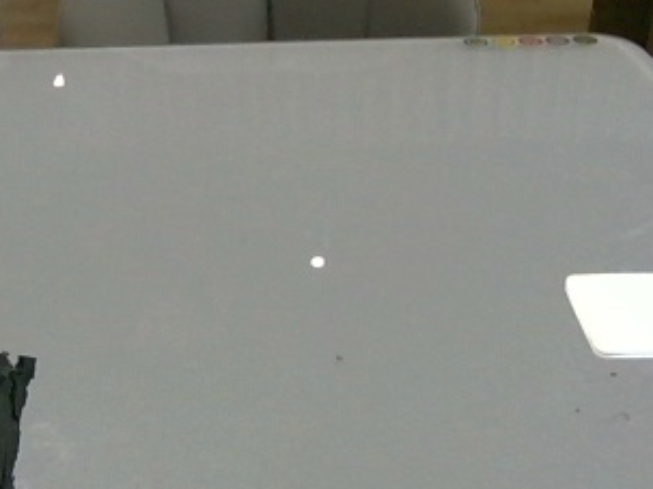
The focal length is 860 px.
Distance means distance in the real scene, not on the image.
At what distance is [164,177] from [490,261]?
252 millimetres

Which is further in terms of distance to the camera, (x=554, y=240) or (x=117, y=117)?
(x=117, y=117)

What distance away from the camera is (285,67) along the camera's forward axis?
0.830 m

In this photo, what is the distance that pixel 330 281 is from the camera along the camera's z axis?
55.3cm

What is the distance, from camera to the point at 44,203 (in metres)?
0.621

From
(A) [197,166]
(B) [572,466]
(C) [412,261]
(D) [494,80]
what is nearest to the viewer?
(B) [572,466]

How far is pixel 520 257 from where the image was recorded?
1.897 feet

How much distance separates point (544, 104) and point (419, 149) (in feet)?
0.484

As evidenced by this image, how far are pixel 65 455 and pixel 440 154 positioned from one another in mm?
390

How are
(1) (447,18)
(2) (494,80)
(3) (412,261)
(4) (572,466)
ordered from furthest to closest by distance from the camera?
(1) (447,18) > (2) (494,80) > (3) (412,261) > (4) (572,466)

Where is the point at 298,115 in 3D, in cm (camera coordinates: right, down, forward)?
(-2.5, -11.4, 74.6)

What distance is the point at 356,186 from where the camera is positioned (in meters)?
0.650

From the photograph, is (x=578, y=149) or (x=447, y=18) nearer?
(x=578, y=149)

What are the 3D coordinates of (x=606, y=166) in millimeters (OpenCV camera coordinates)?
(218, -62, 683)

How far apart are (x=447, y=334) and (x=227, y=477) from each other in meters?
0.160

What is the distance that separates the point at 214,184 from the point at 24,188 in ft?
0.474

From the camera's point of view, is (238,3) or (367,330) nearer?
(367,330)

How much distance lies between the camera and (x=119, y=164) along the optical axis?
0.672m

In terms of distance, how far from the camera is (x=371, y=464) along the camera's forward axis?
0.433m

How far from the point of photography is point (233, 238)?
0.589m

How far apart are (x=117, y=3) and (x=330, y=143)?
0.364 m

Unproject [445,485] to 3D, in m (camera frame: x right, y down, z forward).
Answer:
(0.056, 0.114, 0.423)

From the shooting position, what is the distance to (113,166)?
66.8 cm
